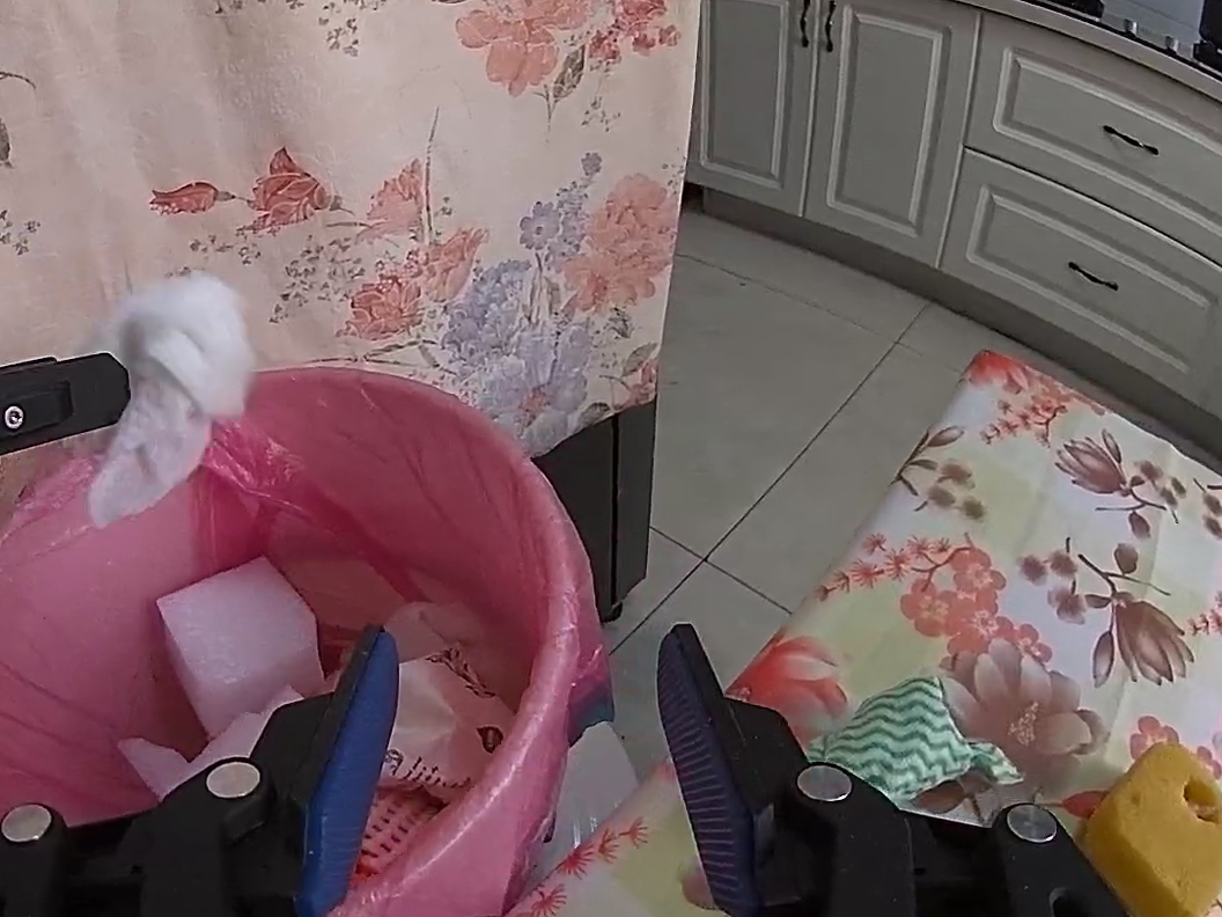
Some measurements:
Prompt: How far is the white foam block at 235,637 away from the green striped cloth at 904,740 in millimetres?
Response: 278

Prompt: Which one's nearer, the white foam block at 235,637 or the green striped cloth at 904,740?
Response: green striped cloth

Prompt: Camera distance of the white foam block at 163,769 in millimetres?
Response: 270

